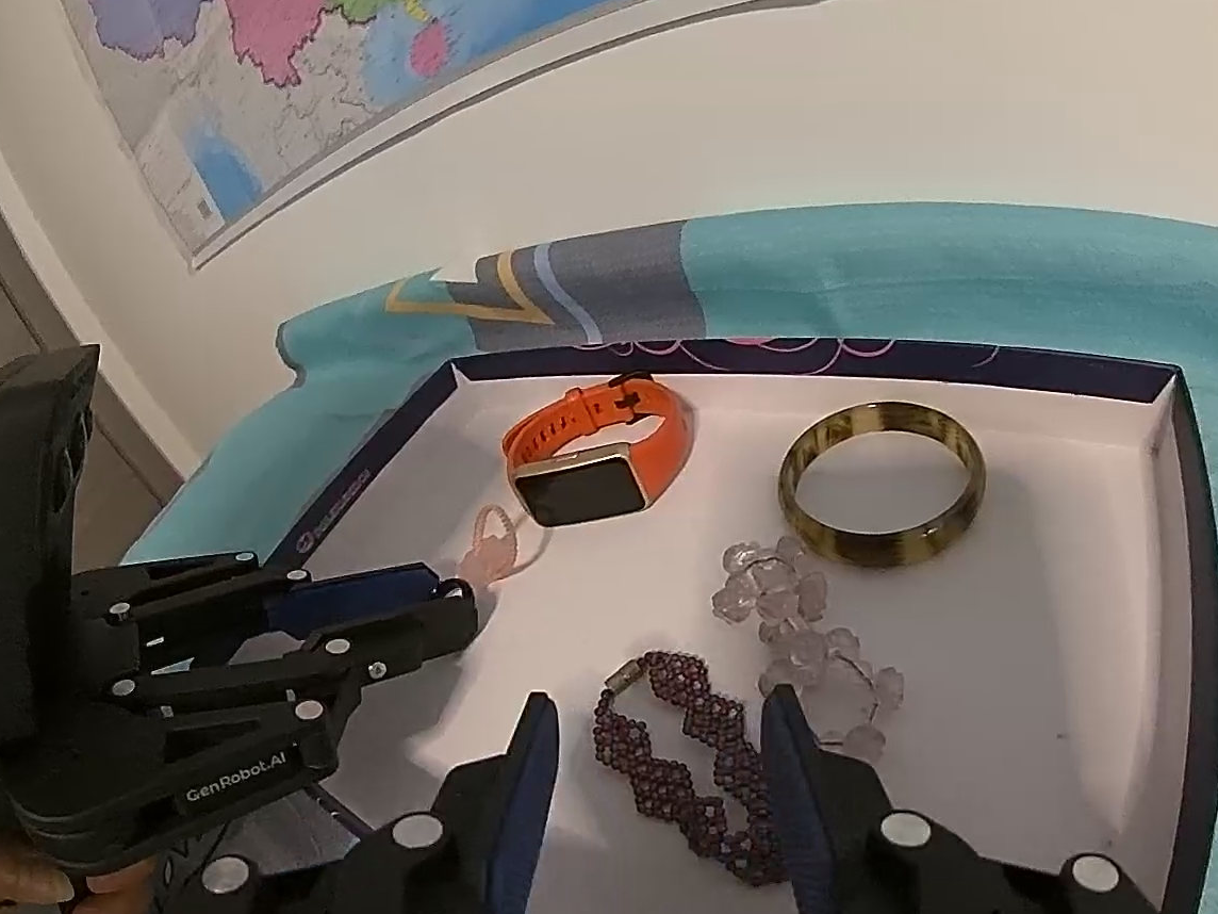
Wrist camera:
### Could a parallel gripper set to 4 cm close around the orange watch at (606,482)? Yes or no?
No.

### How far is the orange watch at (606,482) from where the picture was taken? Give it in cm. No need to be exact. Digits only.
21

